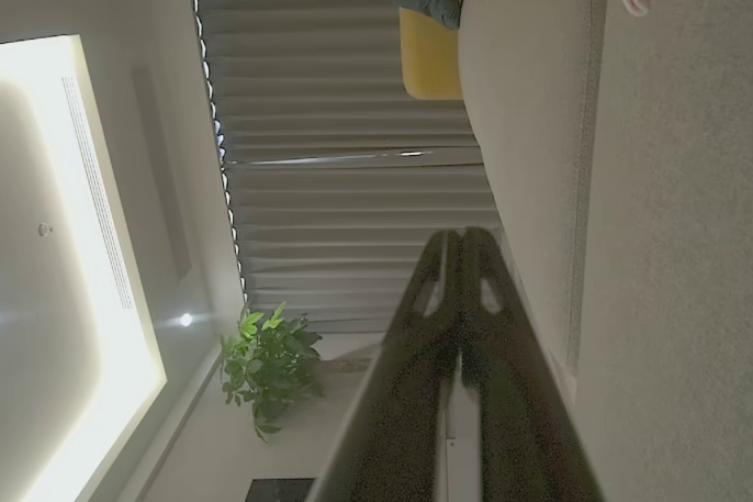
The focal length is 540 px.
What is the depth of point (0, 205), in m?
2.477
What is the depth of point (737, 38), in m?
0.203
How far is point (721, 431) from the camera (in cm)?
22.3
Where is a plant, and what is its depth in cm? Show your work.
Position in the image: (272, 355)
Edge pixels: (226, 399), (309, 332)
Apparent span = √((309 − 226)² + (399 − 332)²) = 107 px
Physical span ≈ 71.0 cm
Distance from the camera = focal length × physical span / apparent span = 540 × 71.0 / 107 = 358.3 cm
